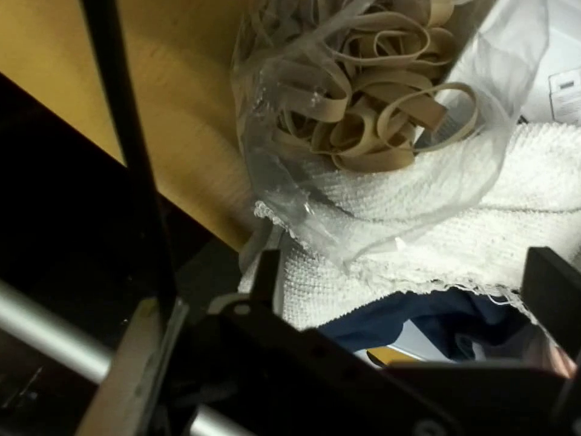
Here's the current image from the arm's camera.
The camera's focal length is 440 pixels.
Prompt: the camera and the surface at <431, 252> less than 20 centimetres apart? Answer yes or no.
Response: No.

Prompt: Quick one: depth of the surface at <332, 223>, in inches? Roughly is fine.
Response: Approx. 12 inches.

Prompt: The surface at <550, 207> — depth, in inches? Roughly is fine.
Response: Approx. 14 inches.

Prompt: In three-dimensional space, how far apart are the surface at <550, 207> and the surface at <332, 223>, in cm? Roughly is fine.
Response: Approx. 19 centimetres.

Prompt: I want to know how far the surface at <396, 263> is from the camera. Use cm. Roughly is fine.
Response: Approx. 33 centimetres.

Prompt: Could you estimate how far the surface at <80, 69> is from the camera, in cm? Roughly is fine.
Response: Approx. 48 centimetres.

